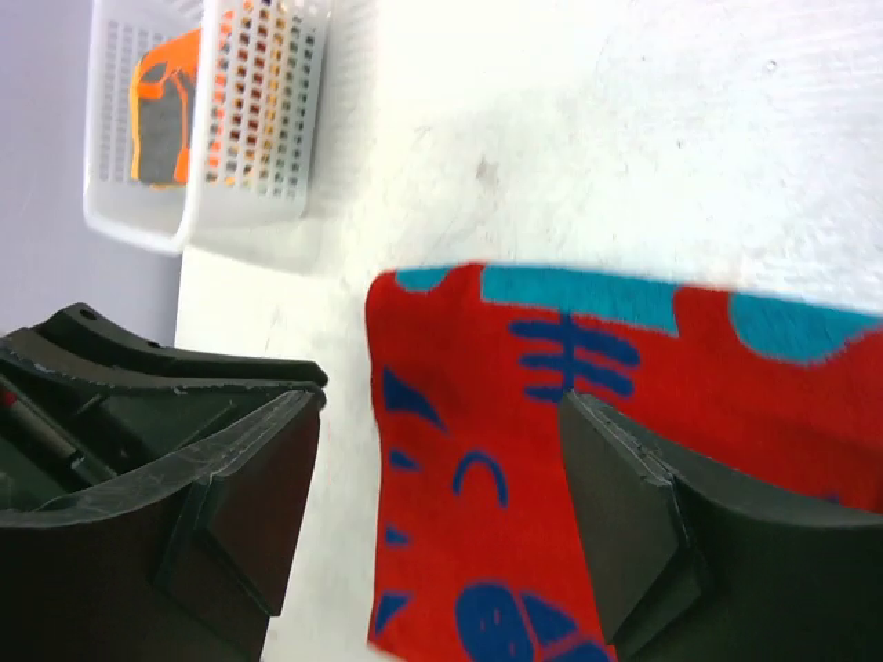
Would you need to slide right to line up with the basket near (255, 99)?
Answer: no
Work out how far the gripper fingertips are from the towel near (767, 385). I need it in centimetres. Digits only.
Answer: 13
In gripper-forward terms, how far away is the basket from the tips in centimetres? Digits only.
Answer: 28
